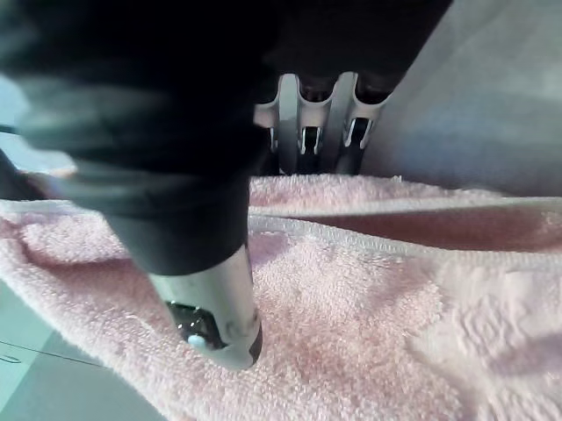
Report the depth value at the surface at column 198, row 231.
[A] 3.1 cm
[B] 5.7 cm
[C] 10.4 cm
B
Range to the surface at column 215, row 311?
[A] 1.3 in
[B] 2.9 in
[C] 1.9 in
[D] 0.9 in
B
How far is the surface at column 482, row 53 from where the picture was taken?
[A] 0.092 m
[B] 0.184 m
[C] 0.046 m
A
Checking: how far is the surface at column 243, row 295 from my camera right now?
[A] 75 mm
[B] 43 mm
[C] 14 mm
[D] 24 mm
A
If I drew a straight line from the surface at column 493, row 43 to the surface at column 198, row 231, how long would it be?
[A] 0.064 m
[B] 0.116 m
B
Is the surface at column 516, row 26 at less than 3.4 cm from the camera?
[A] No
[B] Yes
A
